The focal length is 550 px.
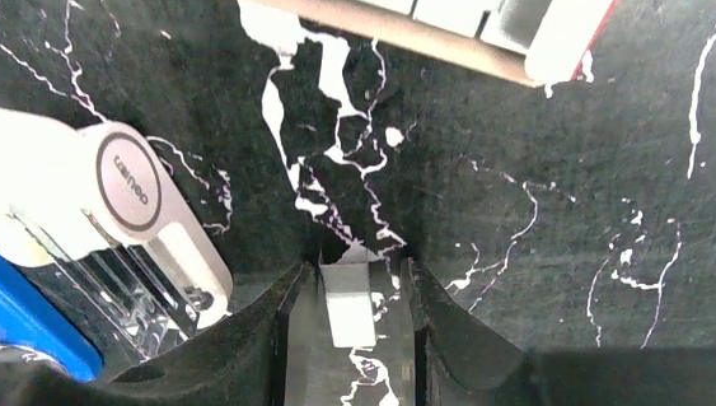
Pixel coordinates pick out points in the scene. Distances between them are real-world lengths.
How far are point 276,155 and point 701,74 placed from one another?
9.3cm

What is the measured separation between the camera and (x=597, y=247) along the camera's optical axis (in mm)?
143

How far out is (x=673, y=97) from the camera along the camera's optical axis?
11.5 cm

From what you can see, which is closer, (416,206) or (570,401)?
(570,401)

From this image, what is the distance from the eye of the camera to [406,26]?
0.316 ft

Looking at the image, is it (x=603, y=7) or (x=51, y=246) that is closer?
(x=603, y=7)

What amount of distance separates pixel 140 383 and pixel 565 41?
81mm

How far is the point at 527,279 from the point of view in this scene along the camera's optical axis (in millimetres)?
151

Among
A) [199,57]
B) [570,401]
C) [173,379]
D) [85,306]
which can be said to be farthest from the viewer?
[85,306]

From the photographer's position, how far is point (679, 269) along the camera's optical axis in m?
0.147

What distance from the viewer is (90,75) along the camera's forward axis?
117mm

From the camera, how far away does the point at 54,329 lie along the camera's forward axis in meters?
0.161

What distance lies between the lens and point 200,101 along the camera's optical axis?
0.120 metres

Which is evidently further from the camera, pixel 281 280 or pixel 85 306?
pixel 85 306

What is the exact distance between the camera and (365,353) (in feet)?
0.573

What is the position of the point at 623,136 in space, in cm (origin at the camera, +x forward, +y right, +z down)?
(12.2, 6.0, -1.5)

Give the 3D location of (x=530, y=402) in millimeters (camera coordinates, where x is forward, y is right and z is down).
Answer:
(41, 13, 15)

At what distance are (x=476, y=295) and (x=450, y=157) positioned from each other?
0.049 metres

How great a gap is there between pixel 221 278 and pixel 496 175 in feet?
0.247

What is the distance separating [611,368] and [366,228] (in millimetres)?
109

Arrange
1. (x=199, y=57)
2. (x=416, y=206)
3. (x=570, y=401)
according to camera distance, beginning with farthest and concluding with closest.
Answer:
(x=416, y=206), (x=199, y=57), (x=570, y=401)

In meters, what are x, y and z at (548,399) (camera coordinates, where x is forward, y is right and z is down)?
(0.038, 0.013, 0.014)

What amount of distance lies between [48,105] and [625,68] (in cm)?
12.2
